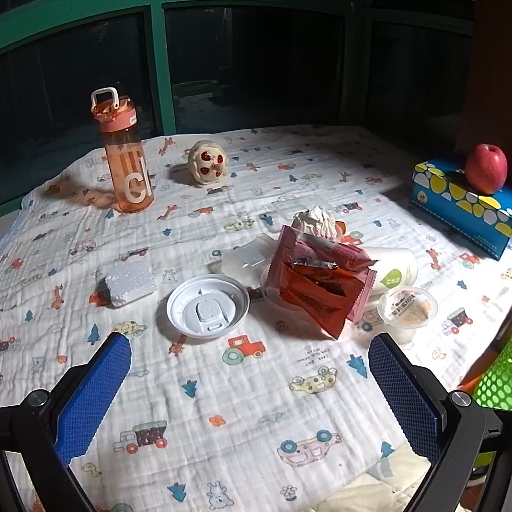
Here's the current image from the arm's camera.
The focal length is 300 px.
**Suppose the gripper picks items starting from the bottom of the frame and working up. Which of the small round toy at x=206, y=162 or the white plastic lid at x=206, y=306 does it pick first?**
The white plastic lid

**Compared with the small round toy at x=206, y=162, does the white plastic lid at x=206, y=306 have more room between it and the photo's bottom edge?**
No

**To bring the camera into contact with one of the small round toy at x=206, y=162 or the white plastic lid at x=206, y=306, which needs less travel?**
The white plastic lid

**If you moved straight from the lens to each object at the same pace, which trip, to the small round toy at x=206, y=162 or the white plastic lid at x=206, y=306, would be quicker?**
The white plastic lid

